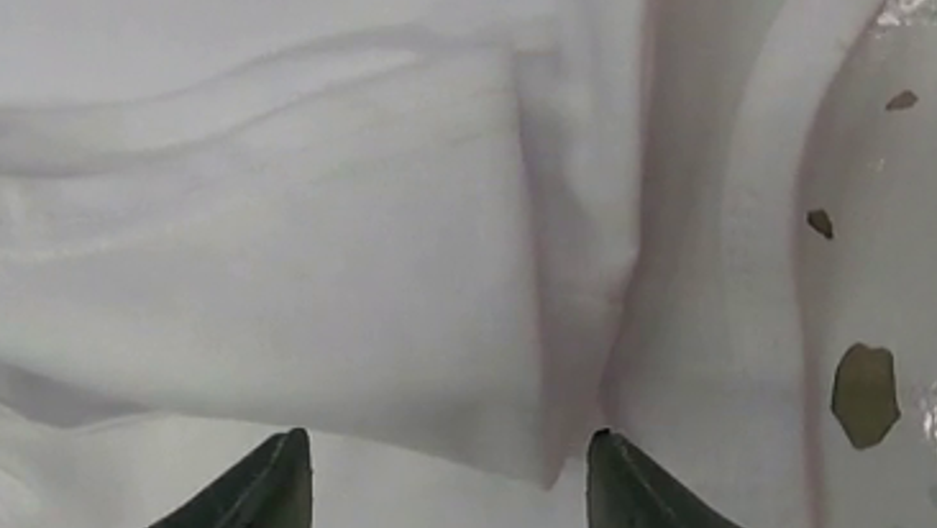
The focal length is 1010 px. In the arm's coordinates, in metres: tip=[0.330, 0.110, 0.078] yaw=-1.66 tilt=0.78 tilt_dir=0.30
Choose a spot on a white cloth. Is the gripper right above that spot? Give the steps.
White cloth: at (398, 149)
Where the gripper would land: (525, 403)
Error right in the picture ≈ -0.024 m
Error up in the picture ≈ 0.046 m
Picture right, in the arm's axes = (cos(yaw), sin(yaw)) = (cos(-1.66), sin(-1.66)) = (-0.089, -0.996)
Picture up, in the arm's axes = (-sin(yaw), cos(yaw)) = (0.996, -0.089)
Move = error right × picture right + error up × picture up = -0.024 × (-0.089, -0.996) + 0.046 × (0.996, -0.089) = (0.048, 0.020) m
New position = tip + move = (0.330, 0.110) + (0.048, 0.020) = (0.378, 0.130) m
Length of the move = √(0.048² + 0.020²) = 0.052 m
Lined up (within 0.02 m)? 0.052 ≥ 0.02, so no
